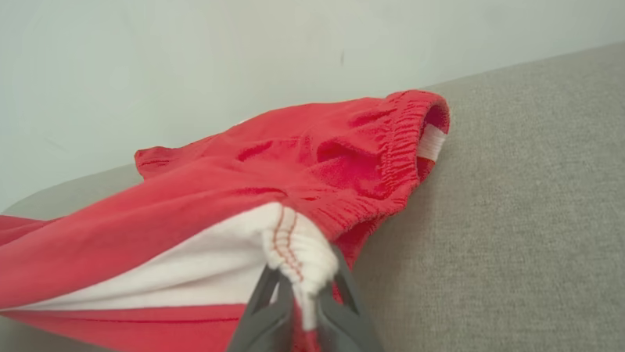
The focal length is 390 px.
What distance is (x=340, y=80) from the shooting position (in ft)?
1.752

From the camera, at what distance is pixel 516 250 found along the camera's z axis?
162 mm

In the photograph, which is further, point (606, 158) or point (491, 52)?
point (491, 52)

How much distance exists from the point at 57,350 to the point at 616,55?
1.400 ft

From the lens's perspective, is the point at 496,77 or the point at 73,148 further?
the point at 73,148

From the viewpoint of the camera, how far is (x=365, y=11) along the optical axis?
482 mm

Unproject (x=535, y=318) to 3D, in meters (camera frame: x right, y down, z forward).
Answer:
(0.084, 0.053, 0.134)

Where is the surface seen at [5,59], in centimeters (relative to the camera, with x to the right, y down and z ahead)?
(-49.5, -18.8, 65.0)

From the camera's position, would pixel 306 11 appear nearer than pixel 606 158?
No

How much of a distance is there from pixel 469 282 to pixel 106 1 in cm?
59.0

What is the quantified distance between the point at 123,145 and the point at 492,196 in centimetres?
65.2

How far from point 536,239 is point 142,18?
55.9 cm

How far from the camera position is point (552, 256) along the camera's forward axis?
0.502 feet

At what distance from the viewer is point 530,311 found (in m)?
0.137

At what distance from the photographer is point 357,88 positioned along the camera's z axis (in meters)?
0.534

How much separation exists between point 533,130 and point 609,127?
0.124ft

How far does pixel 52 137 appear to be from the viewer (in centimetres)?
72.2

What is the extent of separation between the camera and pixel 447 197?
0.205m

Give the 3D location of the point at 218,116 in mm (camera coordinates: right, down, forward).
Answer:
(-142, -89, 608)

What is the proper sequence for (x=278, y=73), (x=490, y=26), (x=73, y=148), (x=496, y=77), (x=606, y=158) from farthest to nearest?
1. (x=73, y=148)
2. (x=278, y=73)
3. (x=490, y=26)
4. (x=496, y=77)
5. (x=606, y=158)

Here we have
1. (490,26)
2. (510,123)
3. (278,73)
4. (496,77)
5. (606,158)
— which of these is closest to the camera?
(606,158)

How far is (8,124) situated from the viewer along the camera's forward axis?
73.5 cm

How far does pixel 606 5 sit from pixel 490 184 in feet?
1.161
